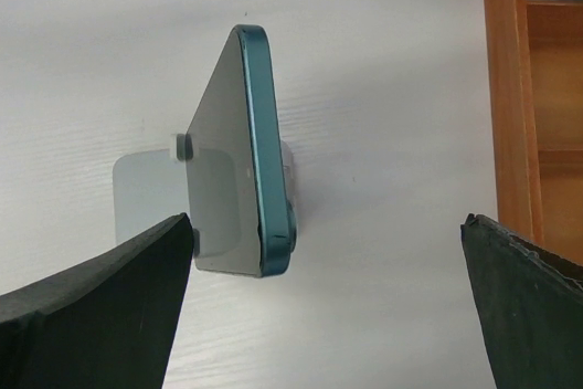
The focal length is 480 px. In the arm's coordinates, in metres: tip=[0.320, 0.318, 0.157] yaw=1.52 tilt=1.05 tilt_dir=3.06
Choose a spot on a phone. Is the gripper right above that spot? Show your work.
Phone: at (229, 149)
Going straight down, the gripper lands at: (319, 237)
Offset right in the picture ~ -0.030 m
Offset up in the picture ~ 0.023 m
Picture right, in the arm's axes = (cos(yaw), sin(yaw)) = (cos(1.52), sin(1.52)) = (0.051, 0.999)
Picture up, in the arm's axes = (-sin(yaw), cos(yaw)) = (-0.999, 0.051)
Move = offset right * picture right + offset up * picture up = -0.030 * (0.051, 0.999) + 0.023 * (-0.999, 0.051) = (-0.025, -0.029) m
New position = tip + move = (0.320, 0.318) + (-0.025, -0.029) = (0.295, 0.289) m
Distance to move = sqrt((-0.025)**2 + (-0.029)**2) = 0.038 m
Lined up (within 0.02 m)? 0.038 >= 0.02, so no
